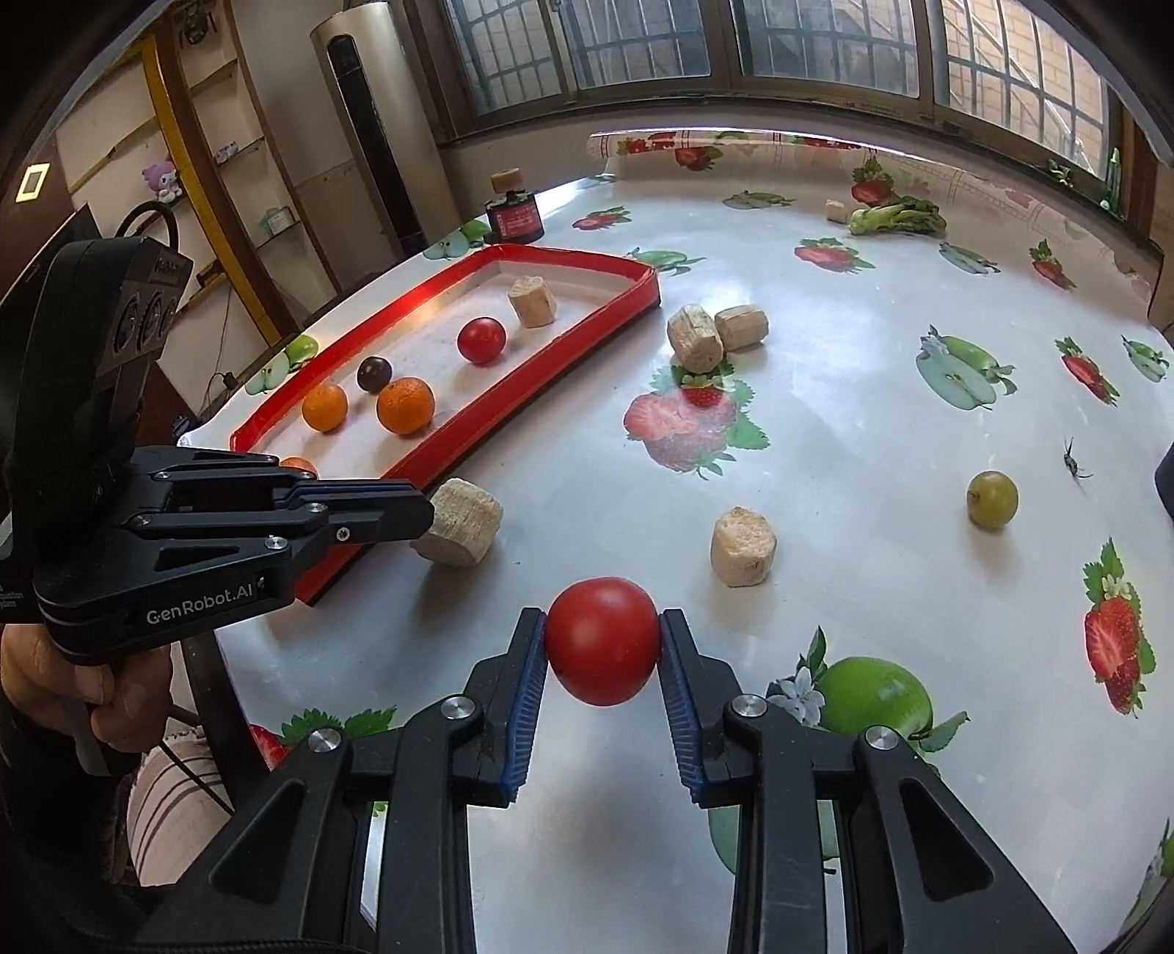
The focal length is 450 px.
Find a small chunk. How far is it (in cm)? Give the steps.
Position in the image: (743, 544)
Edges: (735, 586), (750, 510)
Span in pixels = √((750 − 735)² + (586 − 510)²) = 77 px
True span ≈ 2.9 cm
Distance = focal length × true span / span in pixels = 450 × 2.9 / 77 = 16.9 cm
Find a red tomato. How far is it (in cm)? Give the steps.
Position in the image: (601, 624)
Edges: (602, 577), (602, 705)
Span in pixels = 705 − 577 = 128 px
True span ≈ 3.3 cm
Distance = focal length × true span / span in pixels = 450 × 3.3 / 128 = 11.6 cm
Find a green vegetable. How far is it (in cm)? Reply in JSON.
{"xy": [902, 213], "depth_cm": 33.6}
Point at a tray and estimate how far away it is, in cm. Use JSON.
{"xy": [405, 329], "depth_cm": 35.4}
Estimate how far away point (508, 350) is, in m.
0.292
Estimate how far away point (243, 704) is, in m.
0.162
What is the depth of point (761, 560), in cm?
15.2
